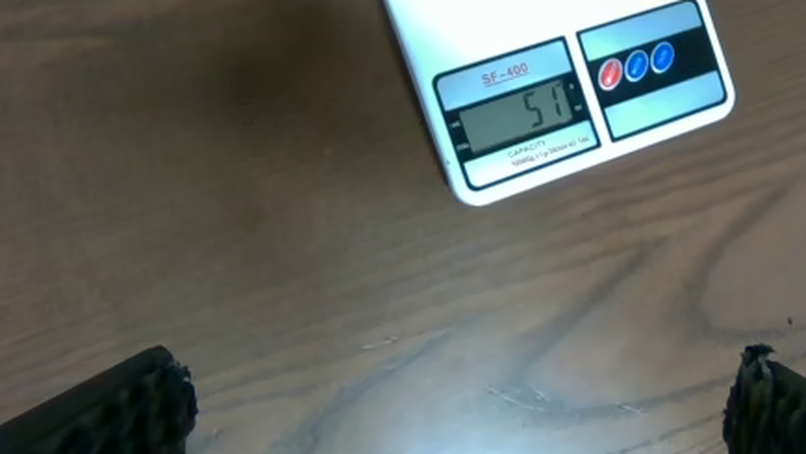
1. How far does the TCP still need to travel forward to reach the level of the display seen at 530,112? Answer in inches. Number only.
7.6
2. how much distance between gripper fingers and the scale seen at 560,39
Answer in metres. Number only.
0.216
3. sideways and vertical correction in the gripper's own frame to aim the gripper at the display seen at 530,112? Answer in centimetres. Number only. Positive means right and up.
2.9, -2.2
